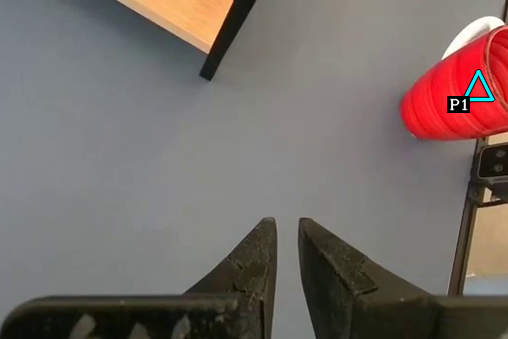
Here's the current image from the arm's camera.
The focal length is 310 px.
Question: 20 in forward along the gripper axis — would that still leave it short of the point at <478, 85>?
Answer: nope

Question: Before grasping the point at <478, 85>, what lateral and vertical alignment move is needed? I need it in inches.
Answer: 6.5 in to the right; 1.6 in up

